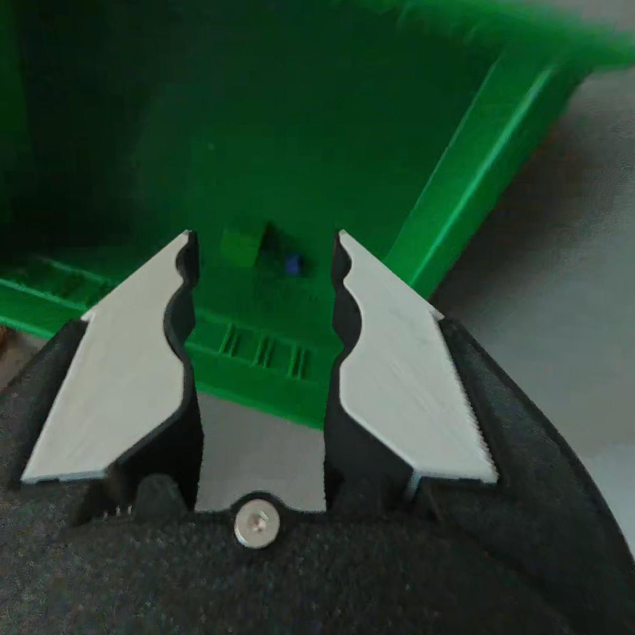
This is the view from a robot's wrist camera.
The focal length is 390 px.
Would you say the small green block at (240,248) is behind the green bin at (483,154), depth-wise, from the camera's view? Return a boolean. True
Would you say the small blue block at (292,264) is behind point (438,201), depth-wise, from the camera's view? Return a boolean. True
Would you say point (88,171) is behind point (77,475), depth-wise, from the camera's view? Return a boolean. True
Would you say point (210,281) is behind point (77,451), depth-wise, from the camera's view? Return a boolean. True
